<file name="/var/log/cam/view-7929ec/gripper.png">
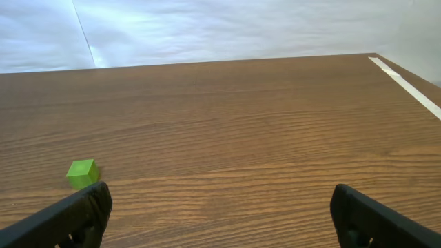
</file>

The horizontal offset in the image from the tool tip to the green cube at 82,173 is 17.8 centimetres left.
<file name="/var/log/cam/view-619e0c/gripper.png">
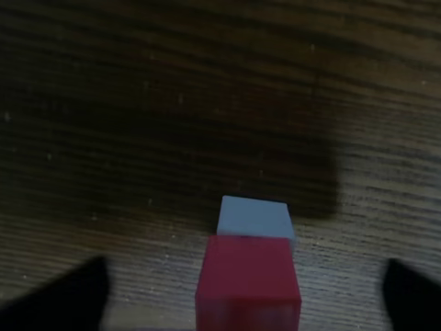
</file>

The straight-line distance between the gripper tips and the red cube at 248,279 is 1.3 centimetres.
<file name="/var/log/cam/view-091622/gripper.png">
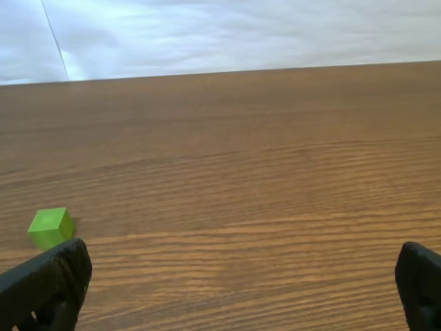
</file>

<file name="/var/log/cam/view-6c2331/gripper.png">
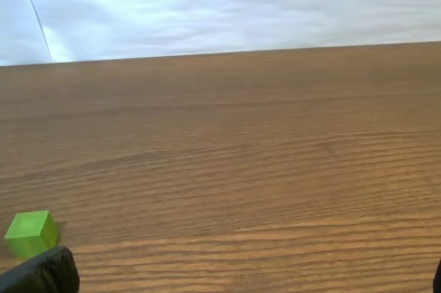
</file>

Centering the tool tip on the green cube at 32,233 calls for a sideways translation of 17.6 centimetres left.
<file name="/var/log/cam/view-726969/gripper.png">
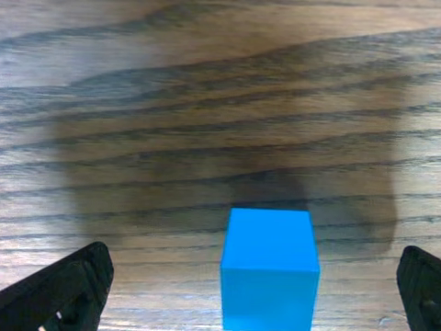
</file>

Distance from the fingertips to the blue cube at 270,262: 2.3 centimetres.
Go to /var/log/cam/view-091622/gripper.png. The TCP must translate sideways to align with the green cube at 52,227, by 17.6 centimetres left.
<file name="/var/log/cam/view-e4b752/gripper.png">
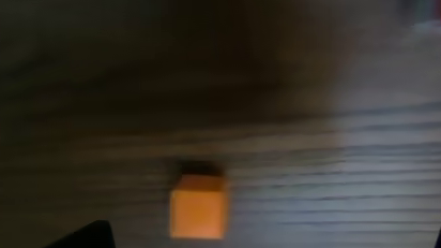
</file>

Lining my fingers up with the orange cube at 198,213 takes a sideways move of 3.8 centimetres left.
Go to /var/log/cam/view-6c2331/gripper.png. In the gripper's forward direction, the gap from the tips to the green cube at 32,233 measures 14.7 centimetres.
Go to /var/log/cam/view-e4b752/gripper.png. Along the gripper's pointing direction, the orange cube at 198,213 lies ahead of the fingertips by 5.6 centimetres.
